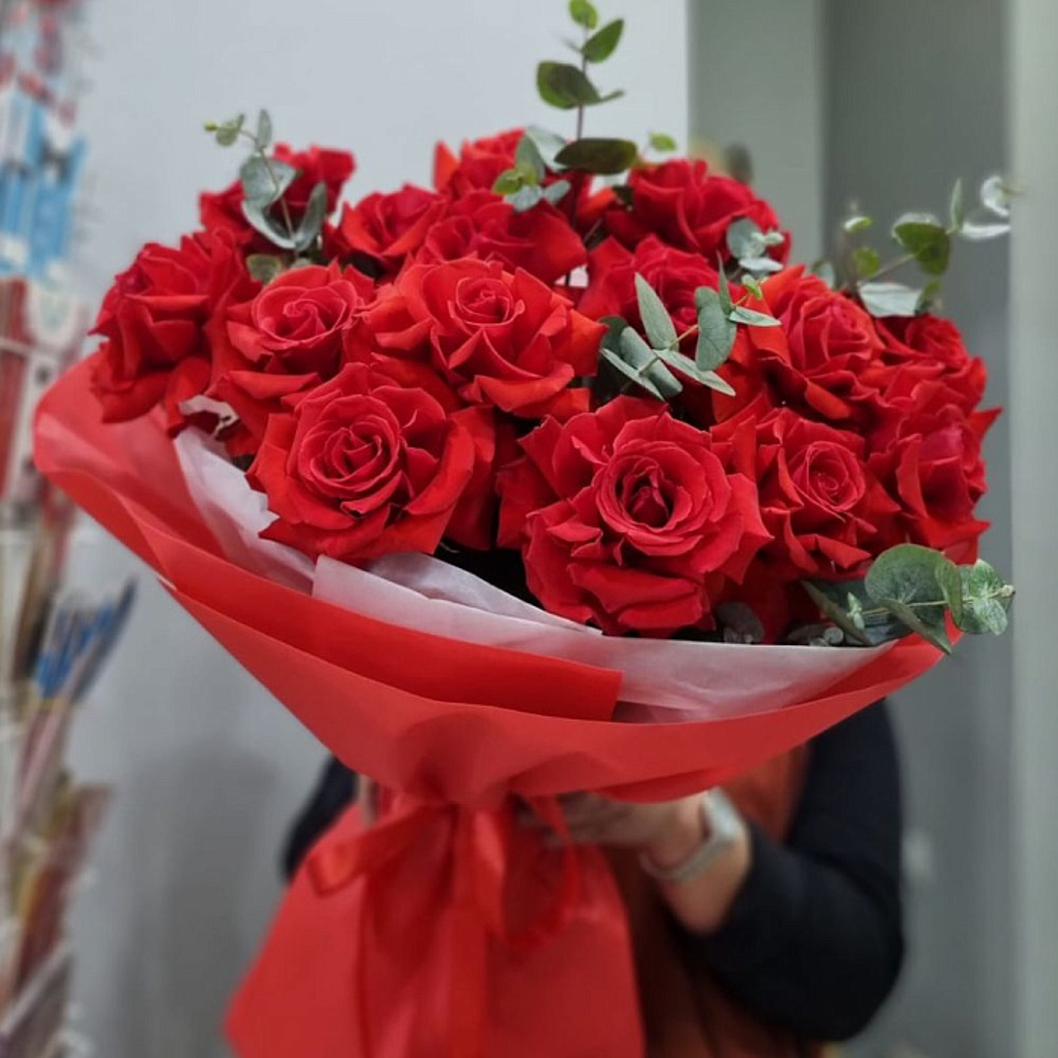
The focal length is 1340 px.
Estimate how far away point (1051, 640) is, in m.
0.772
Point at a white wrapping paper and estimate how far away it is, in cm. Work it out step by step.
Location: (516, 618)
Opposite edges: (201, 510), (830, 685)
Span in pixels = √((830 − 201)² + (685 − 510)²) = 653 px
Physical span ≈ 28.7 cm
Distance from the camera = focal length × physical span ÷ span in pixels = 1340 × 28.7 ÷ 653 = 58.9 cm
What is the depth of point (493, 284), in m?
0.589
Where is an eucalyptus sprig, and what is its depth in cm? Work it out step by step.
Location: (916, 599)
Opposite edges: (813, 600), (1013, 596)
Span in pixels = √((1013 − 813)² + (600 − 596)²) = 200 px
Physical span ≈ 8.2 cm
Distance from the camera = focal length × physical span ÷ span in pixels = 1340 × 8.2 ÷ 200 = 54.9 cm
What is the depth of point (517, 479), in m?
0.589
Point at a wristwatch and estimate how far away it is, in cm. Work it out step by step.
Location: (711, 847)
Opposite edges: (664, 881), (735, 807)
Span in pixels = √((735 − 664)² + (881 − 807)²) = 103 px
Physical span ≈ 6.2 cm
Distance from the camera = focal length × physical span ÷ span in pixels = 1340 × 6.2 ÷ 103 = 80.7 cm
